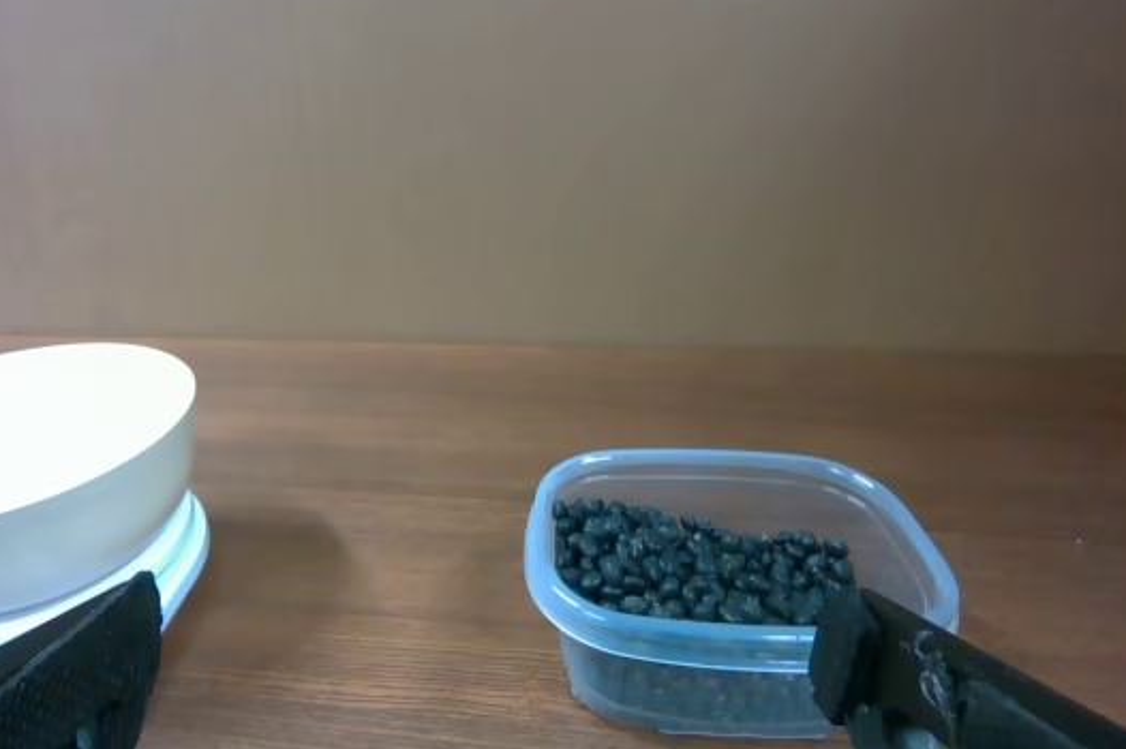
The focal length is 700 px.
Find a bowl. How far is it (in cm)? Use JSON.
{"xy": [3, 474], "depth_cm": 37.5}
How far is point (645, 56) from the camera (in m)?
0.53
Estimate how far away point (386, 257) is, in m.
0.62
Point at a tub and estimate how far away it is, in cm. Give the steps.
Pixel: (741, 666)
Edge pixels: (529, 592), (960, 592)
Size in the image = 960 - 529 = 431 px
True size ~ 15.8 cm
Depth = focal length * true size / size in the image = 700 * 15.8 / 431 = 25.7 cm
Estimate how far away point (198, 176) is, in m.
0.61
